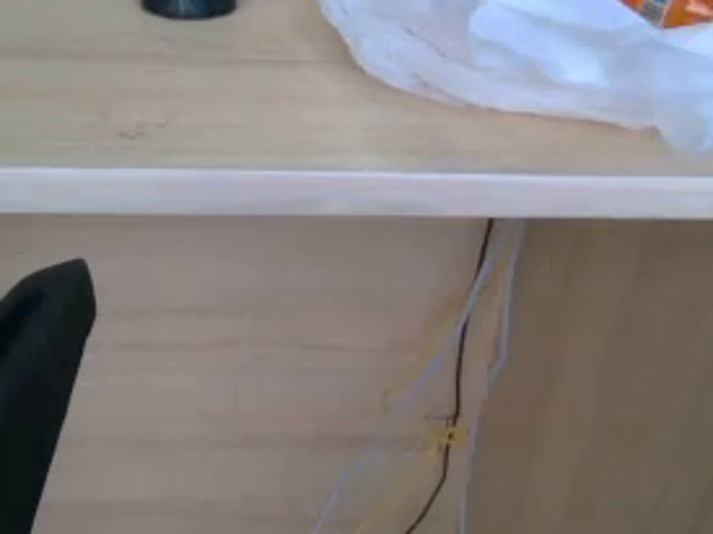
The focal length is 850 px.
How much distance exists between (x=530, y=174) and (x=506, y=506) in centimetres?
66.0

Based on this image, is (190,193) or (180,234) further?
(180,234)

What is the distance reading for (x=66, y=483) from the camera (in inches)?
41.92

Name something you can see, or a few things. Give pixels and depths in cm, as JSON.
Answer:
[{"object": "shopping bag", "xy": [574, 32], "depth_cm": 29.7}, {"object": "counter", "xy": [53, 133], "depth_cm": 33.4}]

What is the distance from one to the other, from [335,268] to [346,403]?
198 millimetres

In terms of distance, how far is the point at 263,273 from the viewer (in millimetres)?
892

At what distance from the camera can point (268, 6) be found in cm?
47.5

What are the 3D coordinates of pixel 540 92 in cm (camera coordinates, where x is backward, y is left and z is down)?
(-34.0, -7.3, -6.9)

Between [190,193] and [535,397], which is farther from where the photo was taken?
[535,397]

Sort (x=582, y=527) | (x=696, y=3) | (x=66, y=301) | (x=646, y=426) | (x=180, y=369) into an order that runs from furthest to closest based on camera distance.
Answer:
(x=180, y=369)
(x=582, y=527)
(x=646, y=426)
(x=696, y=3)
(x=66, y=301)

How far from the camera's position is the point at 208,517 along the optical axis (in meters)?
1.117

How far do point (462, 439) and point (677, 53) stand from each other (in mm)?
780

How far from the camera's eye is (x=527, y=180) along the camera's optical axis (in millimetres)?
330

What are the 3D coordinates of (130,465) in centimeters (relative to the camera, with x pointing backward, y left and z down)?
(-105.1, 28.4, 25.3)

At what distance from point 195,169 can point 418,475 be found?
818 millimetres

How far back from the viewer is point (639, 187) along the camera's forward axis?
33.7cm

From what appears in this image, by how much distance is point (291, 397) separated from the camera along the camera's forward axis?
0.995 meters

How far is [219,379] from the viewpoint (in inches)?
38.30
